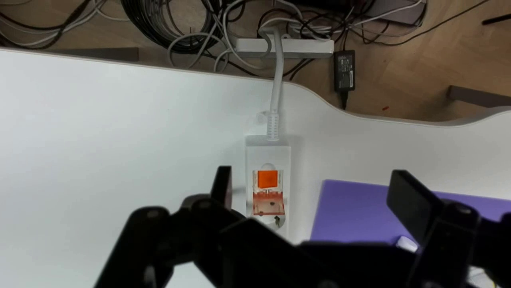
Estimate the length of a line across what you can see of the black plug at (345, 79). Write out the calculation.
Real size ≈ 7.1 cm
Edges: (334, 79), (355, 79)
Apparent size = 355 - 334 = 21 px
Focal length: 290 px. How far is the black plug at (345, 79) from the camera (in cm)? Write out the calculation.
Distance from the camera = focal length · real size / apparent size = 290 · 7.1 / 21 = 98.0 cm
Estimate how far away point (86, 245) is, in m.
0.38
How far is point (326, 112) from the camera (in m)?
0.33
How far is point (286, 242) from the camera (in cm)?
8.8
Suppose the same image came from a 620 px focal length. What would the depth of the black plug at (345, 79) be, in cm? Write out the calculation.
Distance from the camera = focal length · real size / apparent size = 620 · 7.1 / 21 = 209.6 cm
